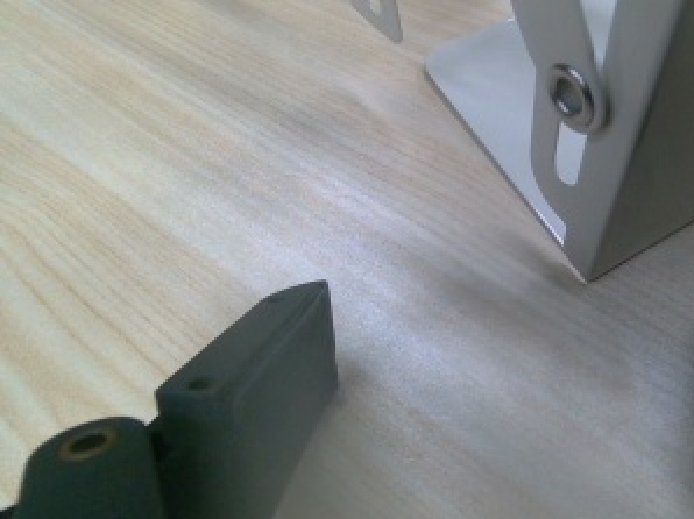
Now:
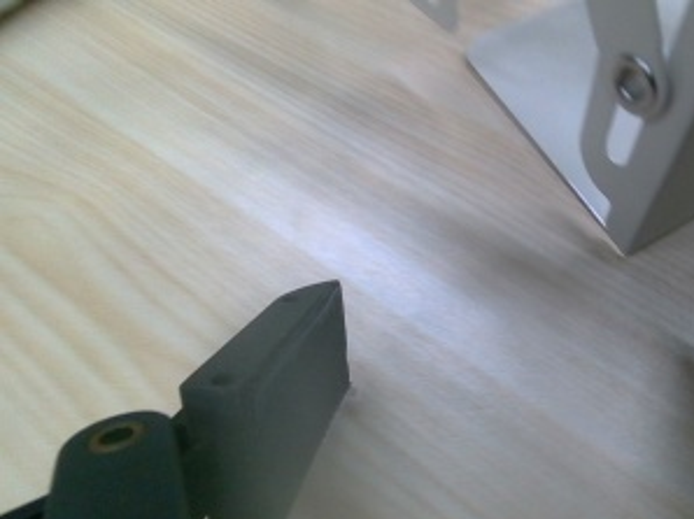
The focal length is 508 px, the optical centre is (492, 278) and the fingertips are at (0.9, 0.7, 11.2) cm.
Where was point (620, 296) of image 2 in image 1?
[581, 327]
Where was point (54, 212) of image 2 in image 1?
out of view
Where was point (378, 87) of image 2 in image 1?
[331, 102]
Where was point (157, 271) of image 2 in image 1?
[80, 302]
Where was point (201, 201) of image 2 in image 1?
[135, 226]
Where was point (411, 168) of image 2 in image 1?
[360, 189]
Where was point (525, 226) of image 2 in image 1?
[479, 250]
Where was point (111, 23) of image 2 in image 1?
[58, 38]
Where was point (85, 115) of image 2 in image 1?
[19, 135]
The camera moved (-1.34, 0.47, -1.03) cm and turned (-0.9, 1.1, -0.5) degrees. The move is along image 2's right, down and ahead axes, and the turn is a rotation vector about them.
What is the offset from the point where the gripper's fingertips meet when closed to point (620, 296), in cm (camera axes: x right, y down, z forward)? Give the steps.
In image 1: (581, 327)
Lens distortion: small
With the camera's turn undone = (581, 327) rotated by (0.9, -1.1, 0.5) degrees = (570, 320)
Shift in x = 570 − 620 = -50 px
Pixels from centre = 570 − 492 = 78 px
Depth = (focal length × move right − pixels from centre × move ahead) / shift = (508 × (-1.34) − 78 × (-1.03)) / (-50) = (-680.72 − (-80.34)) / (-50) = -600.38 / (-50) = 12.0 cm
Right of the camera = (x − centre x) × depth / focal length = (620 − 492) × 12.0 / 508 = 3.0 cm
Down from the camera = (y − centre y) × depth / focal length = (296 − 278) × 12.0 / 508 = 0.4 cm
From the fingertips = (right, down, depth) − fingertips = (3.0, 0.4, 12.0) − (0.9, 0.7, 11.2) = (2.1, -0.3, 0.8) cm
Between the fingers? maybe
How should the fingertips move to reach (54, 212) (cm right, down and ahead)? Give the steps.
In image 1: out of view, so can't triangulate
Depth ≈ 12.8 cm
Right of the camera ≈ -11.2 cm
Down from the camera ≈ -1.7 cm
From the fingertips = (right, down, depth) − fingertips = (-11.2, -1.7, 12.8) − (0.9, 0.7, 11.2) = (-12.1, -2.4, 1.6) cm
Between the fingers? no
